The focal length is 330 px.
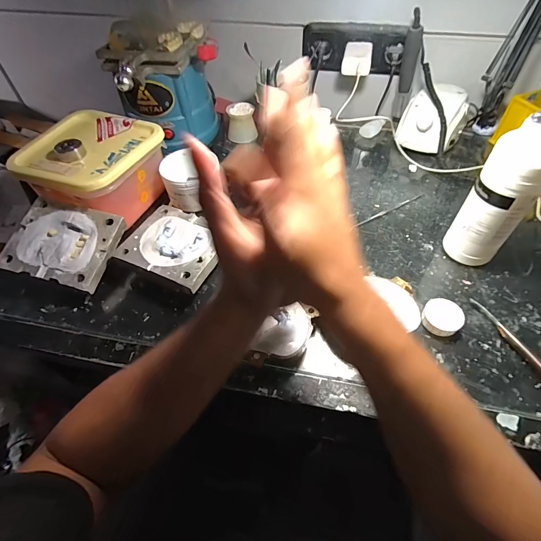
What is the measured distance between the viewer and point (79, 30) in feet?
3.268

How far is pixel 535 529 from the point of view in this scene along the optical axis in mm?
196

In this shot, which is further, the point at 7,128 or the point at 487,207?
the point at 7,128

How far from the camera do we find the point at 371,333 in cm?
21.9

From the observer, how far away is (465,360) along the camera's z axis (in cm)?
37.1

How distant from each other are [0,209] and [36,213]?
0.332 m

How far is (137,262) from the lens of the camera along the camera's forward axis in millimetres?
427

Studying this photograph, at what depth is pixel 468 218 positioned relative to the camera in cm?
42.5

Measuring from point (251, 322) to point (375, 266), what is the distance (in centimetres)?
26.4

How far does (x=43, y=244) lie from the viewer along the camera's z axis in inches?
17.20

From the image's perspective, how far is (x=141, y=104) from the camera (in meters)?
0.573

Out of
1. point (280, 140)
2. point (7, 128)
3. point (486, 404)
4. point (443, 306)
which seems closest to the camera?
point (280, 140)

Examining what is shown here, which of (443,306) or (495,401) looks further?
(443,306)

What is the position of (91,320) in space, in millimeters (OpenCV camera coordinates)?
(-235, 67, 429)

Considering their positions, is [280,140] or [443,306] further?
[443,306]

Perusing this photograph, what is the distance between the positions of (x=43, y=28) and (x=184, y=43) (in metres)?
0.639

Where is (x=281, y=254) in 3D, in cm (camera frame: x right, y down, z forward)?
(0.7, -0.9, 20.5)

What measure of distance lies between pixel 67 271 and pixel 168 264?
130 millimetres

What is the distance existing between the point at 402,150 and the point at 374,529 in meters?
0.632

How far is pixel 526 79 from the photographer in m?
0.643

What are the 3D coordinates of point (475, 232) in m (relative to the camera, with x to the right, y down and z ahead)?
(0.264, -0.048, 0.418)

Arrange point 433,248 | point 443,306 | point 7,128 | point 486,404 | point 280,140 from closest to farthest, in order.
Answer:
point 280,140 → point 486,404 → point 443,306 → point 433,248 → point 7,128

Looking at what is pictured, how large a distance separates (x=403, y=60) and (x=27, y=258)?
698mm
